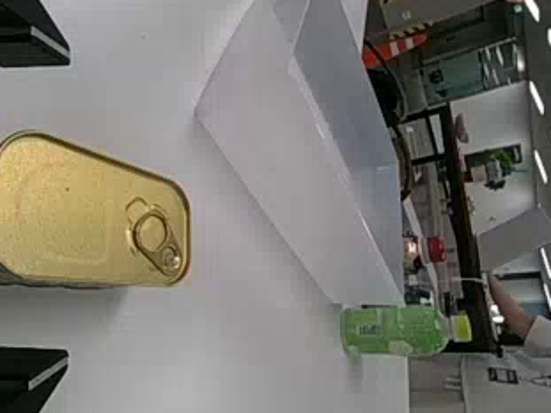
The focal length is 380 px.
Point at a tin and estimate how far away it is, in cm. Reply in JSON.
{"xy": [89, 213], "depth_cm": 15.7}
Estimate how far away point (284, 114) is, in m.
0.29
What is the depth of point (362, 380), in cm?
54.9
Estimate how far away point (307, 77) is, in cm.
54.7
